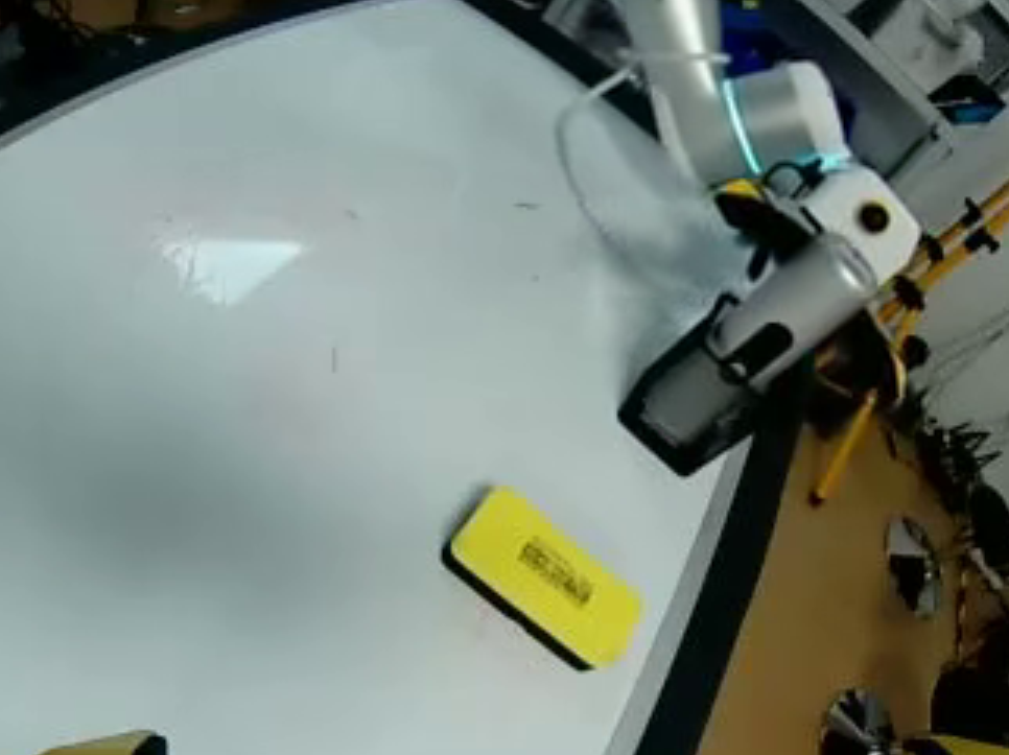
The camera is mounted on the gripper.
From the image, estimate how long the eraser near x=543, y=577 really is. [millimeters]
117 mm
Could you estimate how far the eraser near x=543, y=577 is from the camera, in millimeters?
348 mm
